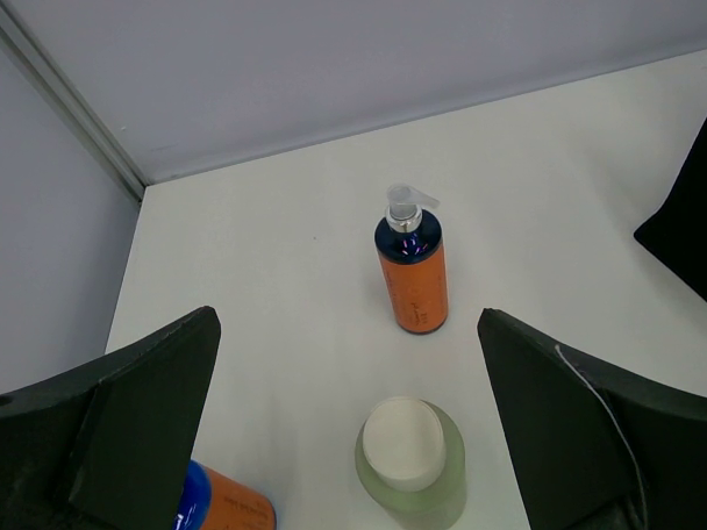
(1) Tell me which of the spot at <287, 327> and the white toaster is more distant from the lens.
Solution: White toaster not found
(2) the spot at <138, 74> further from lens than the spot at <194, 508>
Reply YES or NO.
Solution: YES
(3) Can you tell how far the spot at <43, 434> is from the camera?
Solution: 2.6 in
